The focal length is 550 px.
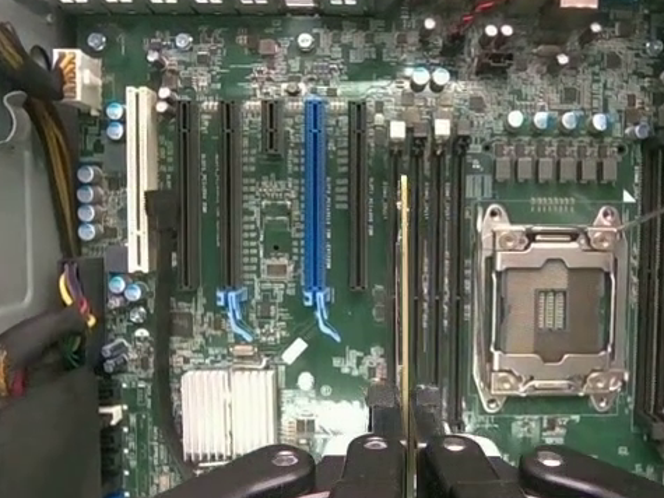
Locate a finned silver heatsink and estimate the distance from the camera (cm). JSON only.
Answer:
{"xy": [238, 411], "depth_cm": 27.0}

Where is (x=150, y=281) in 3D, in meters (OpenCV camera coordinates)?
(-0.088, 0.016, 0.277)

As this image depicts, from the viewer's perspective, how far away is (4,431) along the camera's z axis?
196 millimetres

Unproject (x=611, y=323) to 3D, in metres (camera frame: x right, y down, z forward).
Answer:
(0.137, 0.037, 0.259)

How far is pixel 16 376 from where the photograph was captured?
8.37 inches

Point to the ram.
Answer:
(406,301)

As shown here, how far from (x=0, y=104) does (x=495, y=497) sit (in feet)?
0.78

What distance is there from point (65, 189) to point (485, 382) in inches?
8.71

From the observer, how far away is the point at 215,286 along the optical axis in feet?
0.91

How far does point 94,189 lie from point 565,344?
0.788 feet

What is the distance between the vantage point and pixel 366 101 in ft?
0.87

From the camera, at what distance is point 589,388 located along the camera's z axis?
26.3 cm

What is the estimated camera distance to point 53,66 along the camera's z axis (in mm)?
239

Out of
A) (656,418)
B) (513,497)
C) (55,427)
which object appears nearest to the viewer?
(513,497)

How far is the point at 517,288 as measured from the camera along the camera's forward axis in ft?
0.86

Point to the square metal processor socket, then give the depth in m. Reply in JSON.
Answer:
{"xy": [548, 301], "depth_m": 0.263}

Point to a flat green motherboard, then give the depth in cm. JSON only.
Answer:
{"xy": [281, 259], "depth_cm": 27.3}

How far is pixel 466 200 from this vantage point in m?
0.27

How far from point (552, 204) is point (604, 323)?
0.06 m

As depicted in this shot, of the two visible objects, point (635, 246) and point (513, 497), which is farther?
point (635, 246)

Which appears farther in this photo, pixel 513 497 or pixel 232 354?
pixel 232 354
